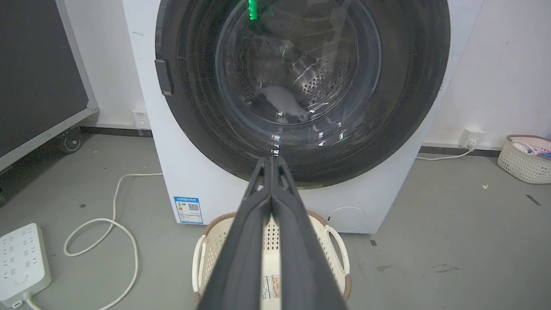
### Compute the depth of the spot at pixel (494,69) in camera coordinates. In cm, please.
approx. 88.5 cm

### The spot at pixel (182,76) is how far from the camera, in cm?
approx. 37.8 cm

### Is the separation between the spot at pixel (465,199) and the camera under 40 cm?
no

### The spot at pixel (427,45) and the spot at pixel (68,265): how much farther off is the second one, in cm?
approx. 21.8 cm

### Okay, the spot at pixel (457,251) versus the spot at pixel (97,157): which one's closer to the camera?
the spot at pixel (457,251)

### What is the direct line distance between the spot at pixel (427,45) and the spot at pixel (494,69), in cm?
approx. 96.5 cm

